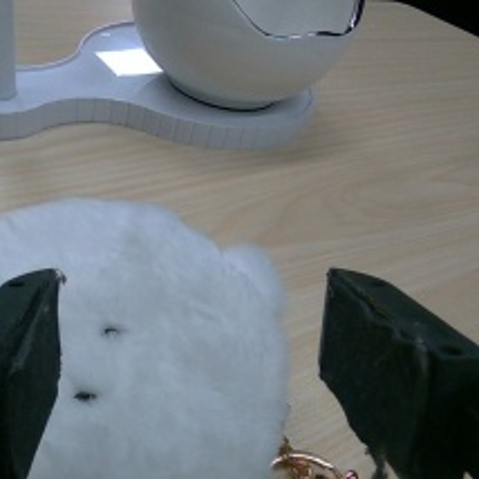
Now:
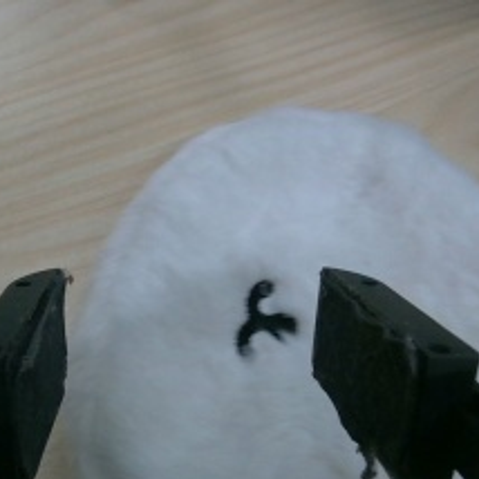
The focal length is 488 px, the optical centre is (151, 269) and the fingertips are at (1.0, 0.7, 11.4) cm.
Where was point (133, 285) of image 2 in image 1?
out of view
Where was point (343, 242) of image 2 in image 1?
[102, 284]
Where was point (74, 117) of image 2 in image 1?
out of view
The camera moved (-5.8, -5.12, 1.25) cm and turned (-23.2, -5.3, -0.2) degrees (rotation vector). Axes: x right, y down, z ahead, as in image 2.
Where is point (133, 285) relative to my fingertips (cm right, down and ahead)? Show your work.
Match in image 1: out of view, so can't triangulate
Estimated depth ≈ 15.7 cm
Right of the camera = (x - centre x) * depth / focal length = (133 - 151) * 15.7 / 488 = -0.6 cm
Down from the camera = (y - centre y) * depth / focal length = (285 - 269) * 15.7 / 488 = 0.5 cm
From the fingertips = (right, down, depth) - fingertips = (-0.6, 0.5, 15.7) - (1.0, 0.7, 11.4) = (-1.6, -0.2, 4.3) cm
If I closed now, would that point be between the fingertips? no
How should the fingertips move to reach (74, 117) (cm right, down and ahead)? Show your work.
Match in image 1: out of view, so can't triangulate
Estimated depth ≈ 17.9 cm
Right of the camera = (x - centre x) * depth / focal length = (74 - 151) * 17.9 / 488 = -2.8 cm
Down from the camera = (y - centre y) * depth / focal length = (117 - 269) * 17.9 / 488 = -5.6 cm
From the fingertips = (right, down, depth) - fingertips = (-2.8, -5.6, 17.9) - (1.0, 0.7, 11.4) = (-3.8, -6.3, 6.5) cm
If I closed now, would that point be between the fingertips? no
